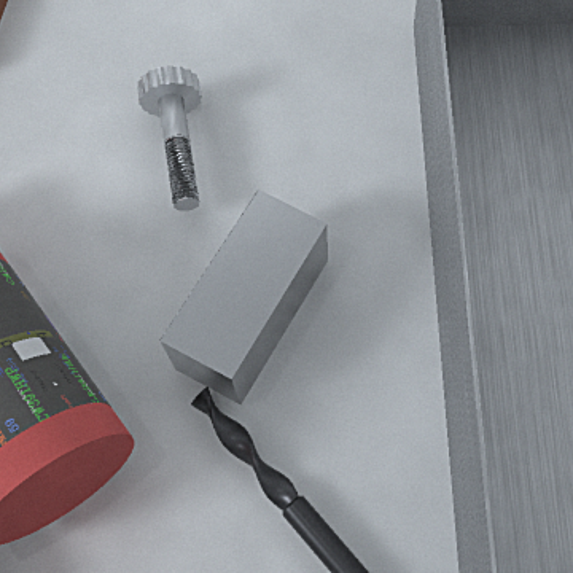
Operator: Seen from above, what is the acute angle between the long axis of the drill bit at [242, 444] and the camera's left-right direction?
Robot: 50 deg.
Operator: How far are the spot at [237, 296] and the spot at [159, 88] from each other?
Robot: 11.5 centimetres.
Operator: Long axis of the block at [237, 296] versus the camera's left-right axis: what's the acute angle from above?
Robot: 60 deg.
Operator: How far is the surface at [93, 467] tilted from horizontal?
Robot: 90 deg.
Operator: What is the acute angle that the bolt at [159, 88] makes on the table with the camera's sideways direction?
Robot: 80 deg.
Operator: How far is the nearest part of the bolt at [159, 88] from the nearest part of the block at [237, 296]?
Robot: 2.8 centimetres.
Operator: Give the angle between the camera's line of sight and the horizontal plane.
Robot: 68 deg.
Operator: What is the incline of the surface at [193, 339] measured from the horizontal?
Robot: 0 deg.
